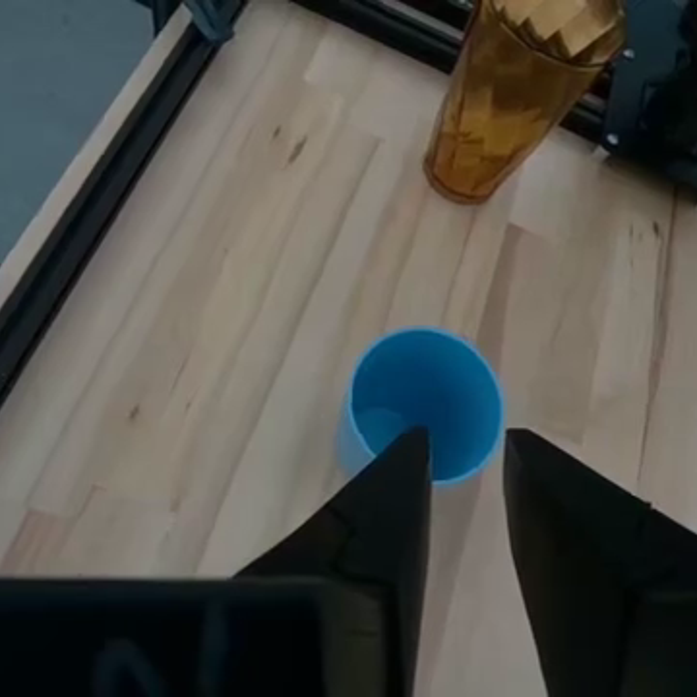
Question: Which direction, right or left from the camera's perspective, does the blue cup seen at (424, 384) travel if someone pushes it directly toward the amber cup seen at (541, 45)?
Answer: right

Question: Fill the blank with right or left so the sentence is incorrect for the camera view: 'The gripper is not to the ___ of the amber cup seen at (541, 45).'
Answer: left

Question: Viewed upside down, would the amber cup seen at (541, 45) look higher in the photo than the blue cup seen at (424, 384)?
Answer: no

